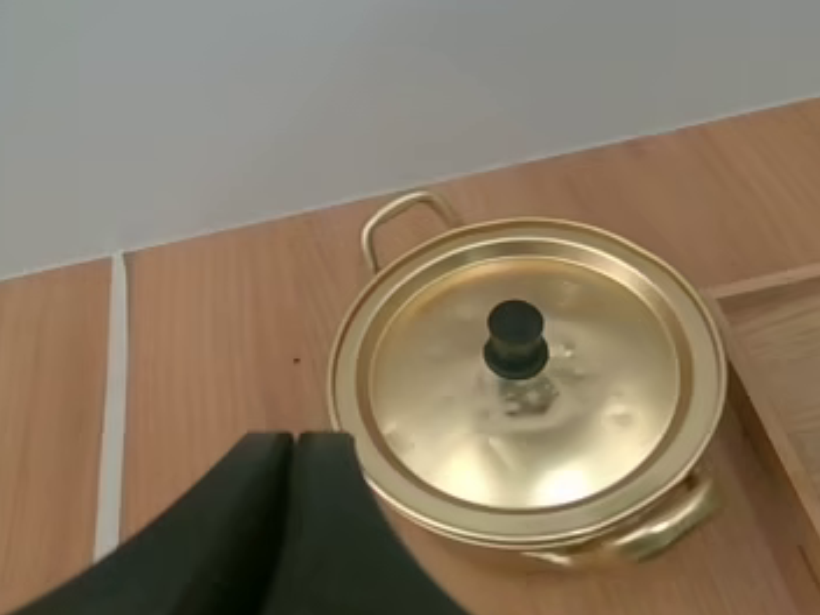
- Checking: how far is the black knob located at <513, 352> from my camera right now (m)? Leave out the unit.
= 0.371
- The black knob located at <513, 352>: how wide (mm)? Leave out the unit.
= 24
